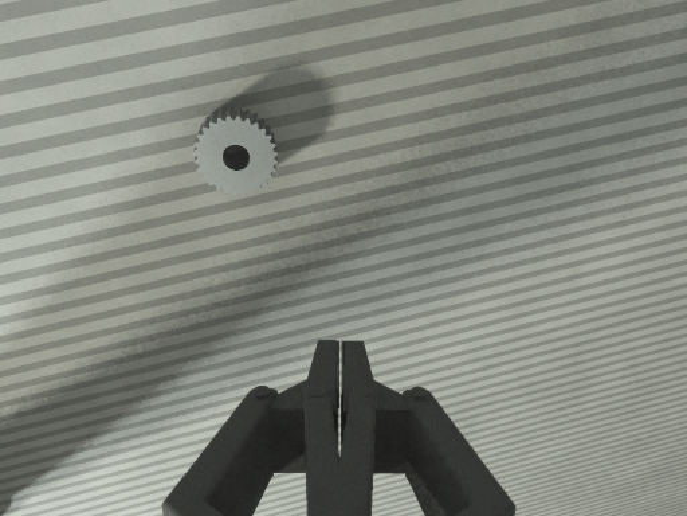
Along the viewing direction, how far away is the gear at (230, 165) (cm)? 20.3 centimetres
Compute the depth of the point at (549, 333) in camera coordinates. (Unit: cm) 33.7 centimetres
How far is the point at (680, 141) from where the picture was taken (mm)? 257 millimetres
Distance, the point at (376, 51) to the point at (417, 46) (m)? 0.020 metres
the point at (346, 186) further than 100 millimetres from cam yes
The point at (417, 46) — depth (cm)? 20.1 centimetres
